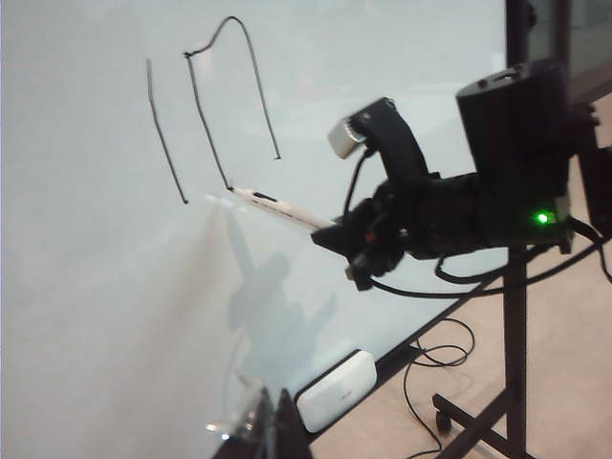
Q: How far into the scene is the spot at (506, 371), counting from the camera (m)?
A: Looks like 0.993 m.
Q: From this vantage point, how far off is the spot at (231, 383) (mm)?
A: About 528 mm.
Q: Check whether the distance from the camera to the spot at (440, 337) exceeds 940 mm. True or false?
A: true
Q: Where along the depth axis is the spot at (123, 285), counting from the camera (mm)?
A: I'd estimate 423 mm.
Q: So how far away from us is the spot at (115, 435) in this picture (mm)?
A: Approximately 456 mm.
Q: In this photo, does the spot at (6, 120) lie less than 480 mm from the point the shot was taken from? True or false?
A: true
